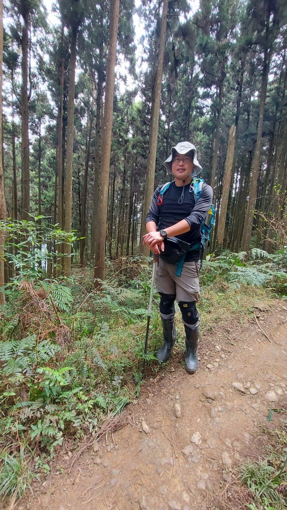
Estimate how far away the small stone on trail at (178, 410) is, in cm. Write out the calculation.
Edges: (176, 402), (178, 417)
True size ≈ 14.5 cm
Size in the image = √((178 - 176)² + (417 - 402)²) = 15 px
Focal length ≈ 210 px
Distance = focal length · true size / size in the image = 210 · 14.5 / 15 = 203.0 cm
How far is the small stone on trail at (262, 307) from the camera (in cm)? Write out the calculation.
Edges: (253, 304), (269, 309)
True size ≈ 30.3 cm
Size in the image = √((269 - 253)² + (309 - 304)²) = 17 px
Distance = focal length · true size / size in the image = 210 · 30.3 / 17 = 374.3 cm
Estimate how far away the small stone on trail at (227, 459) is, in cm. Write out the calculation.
Edges: (222, 452), (230, 467)
True size ≈ 12.1 cm
Size in the image = √((230 - 222)² + (467 - 452)²) = 17 px
Distance = focal length · true size / size in the image = 210 · 12.1 / 17 = 149.5 cm
